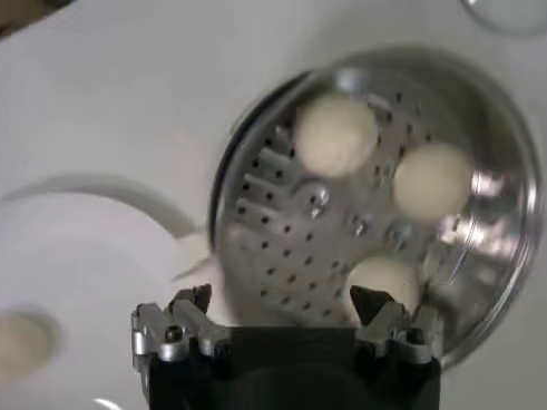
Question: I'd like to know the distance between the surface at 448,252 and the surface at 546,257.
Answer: 30.5cm

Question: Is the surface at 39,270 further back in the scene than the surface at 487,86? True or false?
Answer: true

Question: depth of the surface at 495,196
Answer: 37.7cm

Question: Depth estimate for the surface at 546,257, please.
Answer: 58.4cm

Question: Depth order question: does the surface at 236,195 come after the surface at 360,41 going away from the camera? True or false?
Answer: false

